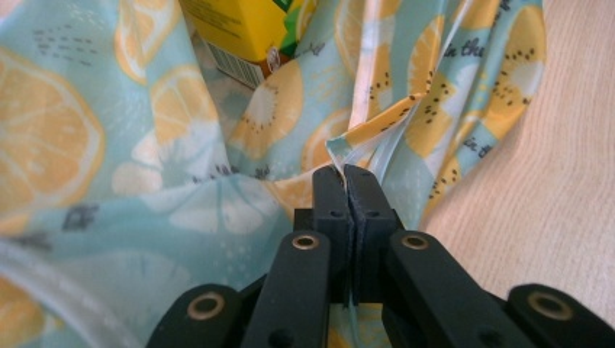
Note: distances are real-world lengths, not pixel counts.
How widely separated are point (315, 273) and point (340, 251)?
1.8cm

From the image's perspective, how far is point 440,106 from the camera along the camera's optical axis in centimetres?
10.5

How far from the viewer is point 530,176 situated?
4.94 inches

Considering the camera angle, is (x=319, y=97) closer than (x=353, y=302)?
No

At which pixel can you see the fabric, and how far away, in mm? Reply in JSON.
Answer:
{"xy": [363, 134], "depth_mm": 103}

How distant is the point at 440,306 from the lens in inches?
2.09

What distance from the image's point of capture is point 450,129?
10.2cm

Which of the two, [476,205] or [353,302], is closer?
[353,302]

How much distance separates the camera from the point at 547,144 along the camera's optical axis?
13.0 centimetres

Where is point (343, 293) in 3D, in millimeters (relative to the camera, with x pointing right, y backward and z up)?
(9, -83, -31)

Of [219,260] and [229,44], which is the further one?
[229,44]

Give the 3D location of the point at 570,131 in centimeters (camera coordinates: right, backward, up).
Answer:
(11.1, -13.1, 1.8)

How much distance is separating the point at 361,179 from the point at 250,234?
1.58 inches

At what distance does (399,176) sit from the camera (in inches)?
4.07

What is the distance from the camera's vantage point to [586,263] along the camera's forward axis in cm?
10.9

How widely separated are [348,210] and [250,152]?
0.059 m

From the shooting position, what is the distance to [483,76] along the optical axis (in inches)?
4.43

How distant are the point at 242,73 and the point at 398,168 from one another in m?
0.088
